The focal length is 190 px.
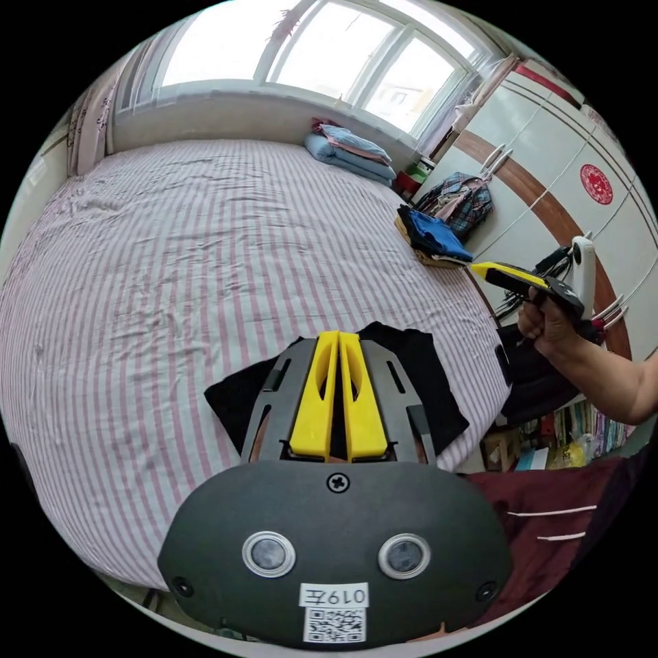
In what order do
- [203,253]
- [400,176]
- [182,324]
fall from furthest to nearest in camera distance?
[400,176] > [203,253] > [182,324]

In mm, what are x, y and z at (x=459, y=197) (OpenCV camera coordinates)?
(1062, -1110, 1149)

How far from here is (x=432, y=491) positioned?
0.04m

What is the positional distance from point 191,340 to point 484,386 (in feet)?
3.08

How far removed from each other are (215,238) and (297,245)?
24.6cm

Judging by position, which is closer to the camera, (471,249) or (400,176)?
(471,249)

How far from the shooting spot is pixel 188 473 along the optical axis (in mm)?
225

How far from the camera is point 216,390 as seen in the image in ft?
0.94

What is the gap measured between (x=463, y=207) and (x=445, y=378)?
153.2 centimetres

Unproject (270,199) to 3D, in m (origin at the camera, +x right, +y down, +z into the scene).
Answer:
(-0.230, -0.504, 0.613)

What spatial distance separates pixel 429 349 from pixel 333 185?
93.5cm

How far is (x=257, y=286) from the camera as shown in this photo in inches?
17.17

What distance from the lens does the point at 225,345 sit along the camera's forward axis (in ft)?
1.17

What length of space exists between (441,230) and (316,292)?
778 millimetres

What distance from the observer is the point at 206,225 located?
18.31 inches

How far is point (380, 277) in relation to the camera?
0.63 meters

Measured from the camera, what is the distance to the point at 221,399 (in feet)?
0.94

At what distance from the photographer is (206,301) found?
380mm

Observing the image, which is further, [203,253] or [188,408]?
[203,253]

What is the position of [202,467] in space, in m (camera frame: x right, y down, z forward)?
(-0.224, 0.236, 0.241)

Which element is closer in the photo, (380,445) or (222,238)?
(380,445)

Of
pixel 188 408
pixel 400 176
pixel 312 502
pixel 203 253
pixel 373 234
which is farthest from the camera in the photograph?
pixel 400 176

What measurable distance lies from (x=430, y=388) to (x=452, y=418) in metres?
0.11
